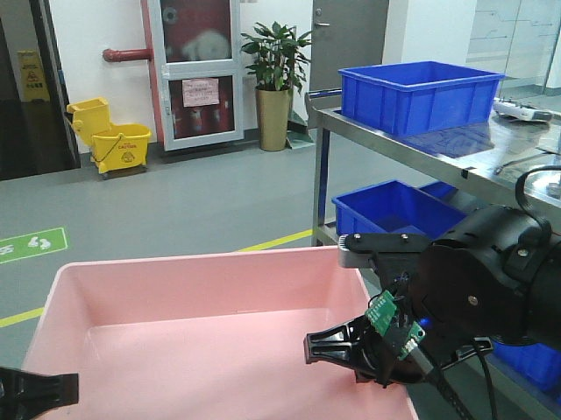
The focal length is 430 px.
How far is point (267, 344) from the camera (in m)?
0.510
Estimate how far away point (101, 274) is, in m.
0.475
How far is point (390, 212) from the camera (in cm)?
188.3
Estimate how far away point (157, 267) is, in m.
0.478
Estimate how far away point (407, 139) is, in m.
1.433
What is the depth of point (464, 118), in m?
1.558
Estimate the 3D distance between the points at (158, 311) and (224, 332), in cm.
8.4
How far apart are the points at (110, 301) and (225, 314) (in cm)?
13.7
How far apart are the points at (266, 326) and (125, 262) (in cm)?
18.6
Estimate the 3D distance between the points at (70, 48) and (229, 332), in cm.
322.8
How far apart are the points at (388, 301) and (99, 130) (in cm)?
327.3
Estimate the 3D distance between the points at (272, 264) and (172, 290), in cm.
12.0
